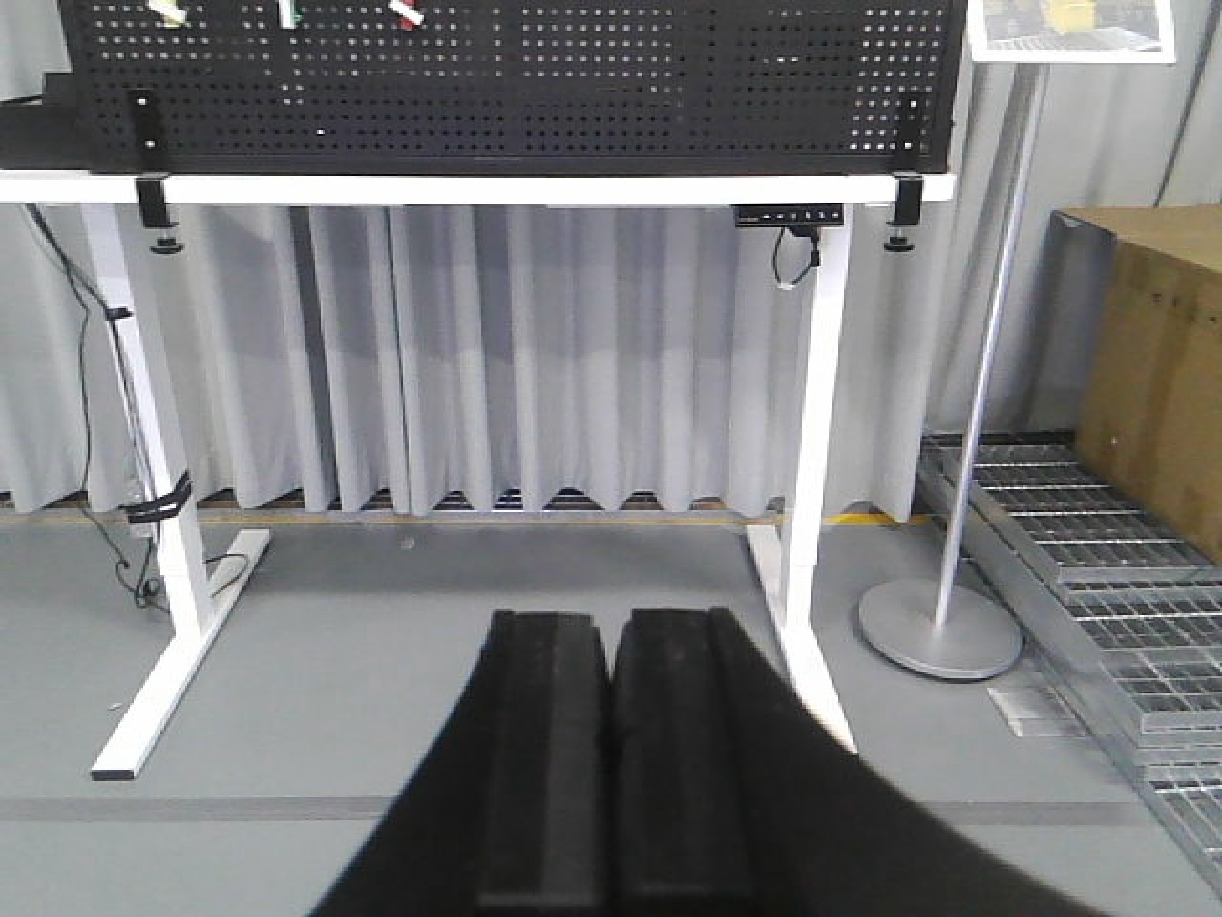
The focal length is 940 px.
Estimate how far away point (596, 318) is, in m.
1.903
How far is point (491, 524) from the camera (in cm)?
206.5
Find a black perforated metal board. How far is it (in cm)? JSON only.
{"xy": [537, 86], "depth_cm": 107.6}
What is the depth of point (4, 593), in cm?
179.8
